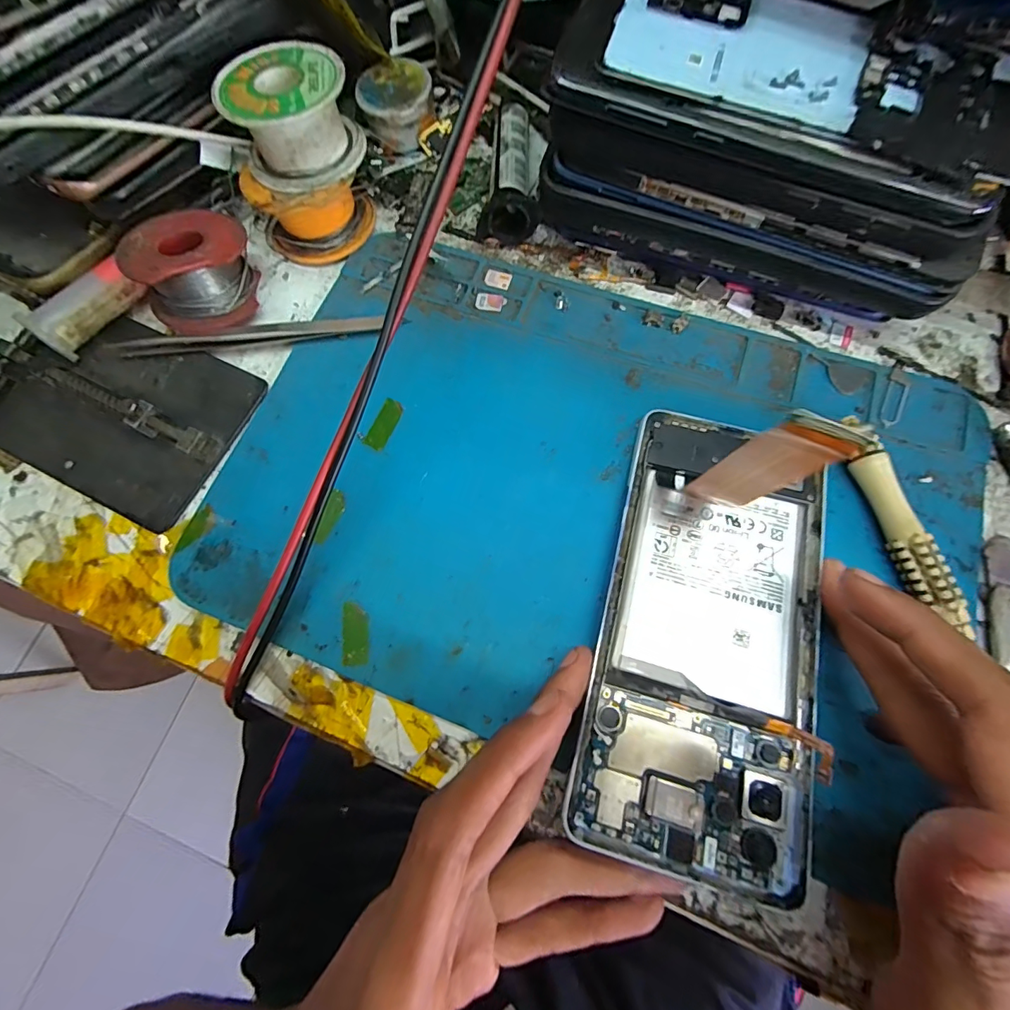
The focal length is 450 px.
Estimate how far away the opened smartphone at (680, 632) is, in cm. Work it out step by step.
Edge pixels: (747, 431), (657, 870)
Physical size parallel to the image plane ≈ 15.7 cm
Size in pixels = √((747 − 657)² + (870 − 431)²) = 448 px
Depth = focal length × physical size ÷ size in pixels = 450 × 15.7 ÷ 448 = 15.8 cm
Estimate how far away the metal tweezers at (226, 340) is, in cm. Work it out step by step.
Edge pixels: (105, 349), (382, 325)
Physical size parallel to the image plane ≈ 13.0 cm
Size in pixels = √((382 − 105)² + (349 − 325)²) = 278 px
Depth = focal length × physical size ÷ size in pixels = 450 × 13.0 ÷ 278 = 21.0 cm
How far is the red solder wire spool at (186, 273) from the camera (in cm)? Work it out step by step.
Edge pixels: (121, 272), (258, 272)
Physical size parallel to the image plane ≈ 6.3 cm
Size in pixels = 258 − 121 = 137 px
Depth = focal length × physical size ÷ size in pixels = 450 × 6.3 ÷ 137 = 20.7 cm
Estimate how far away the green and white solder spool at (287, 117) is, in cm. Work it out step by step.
Edge pixels: (288, 40), (288, 176)
Physical size parallel to the image plane ≈ 5.9 cm
Size in pixels = 176 − 40 = 136 px
Depth = focal length × physical size ÷ size in pixels = 450 × 5.9 ÷ 136 = 19.5 cm
